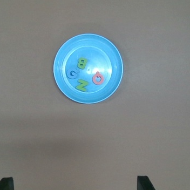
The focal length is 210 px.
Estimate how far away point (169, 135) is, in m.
0.625
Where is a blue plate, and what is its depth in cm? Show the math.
Pixel: (101, 49)
Edges: (63, 44), (113, 93)
Apparent size = sqrt((113 - 63)^2 + (93 - 44)^2) = 70 px
Physical size: about 20.0 cm
Distance from the camera = focal length * physical size / apparent size = 210 * 20.0 / 70 = 60.0 cm
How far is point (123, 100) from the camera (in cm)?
62.1
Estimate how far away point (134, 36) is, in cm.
60.7
